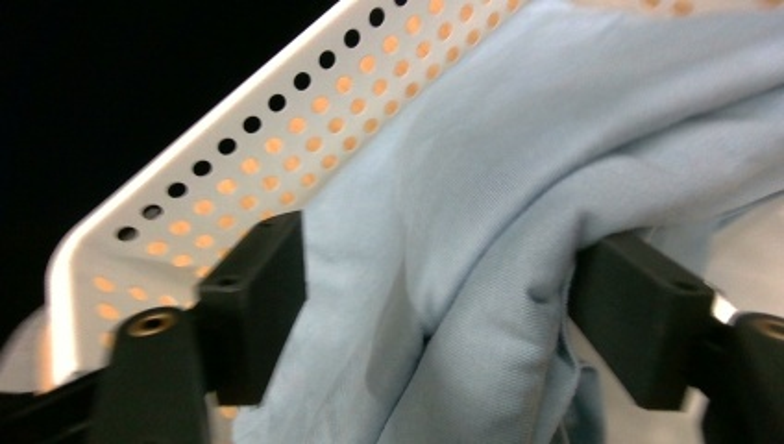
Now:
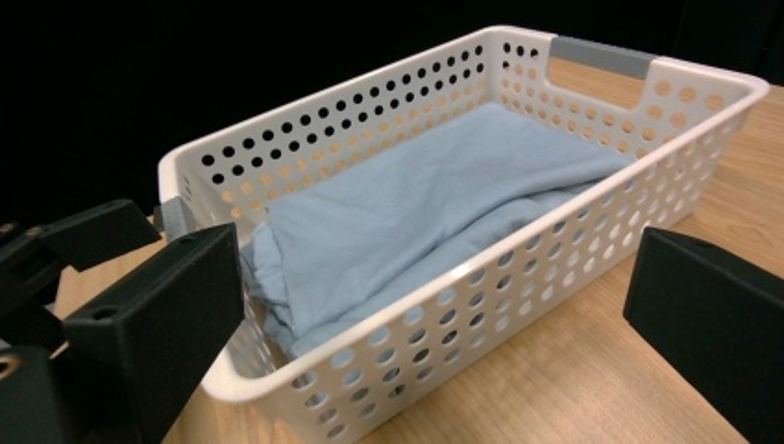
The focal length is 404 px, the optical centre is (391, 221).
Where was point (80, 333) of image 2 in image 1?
on the gripper
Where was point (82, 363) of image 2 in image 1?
on the gripper
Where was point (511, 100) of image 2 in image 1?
out of view
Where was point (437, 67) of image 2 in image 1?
out of view
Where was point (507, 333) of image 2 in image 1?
out of view
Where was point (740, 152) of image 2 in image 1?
out of view
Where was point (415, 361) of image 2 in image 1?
out of view
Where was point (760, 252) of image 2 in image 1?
out of view
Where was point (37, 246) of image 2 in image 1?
out of view
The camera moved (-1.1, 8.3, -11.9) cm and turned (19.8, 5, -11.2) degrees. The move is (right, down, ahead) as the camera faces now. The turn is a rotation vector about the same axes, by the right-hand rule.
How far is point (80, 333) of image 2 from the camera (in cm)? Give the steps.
In image 1: it moves with the camera, so can't triangulate
Estimated depth ≈ 5.5 cm
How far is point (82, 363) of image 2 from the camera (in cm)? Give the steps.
In image 1: it moves with the camera, so can't triangulate
Estimated depth ≈ 5.5 cm
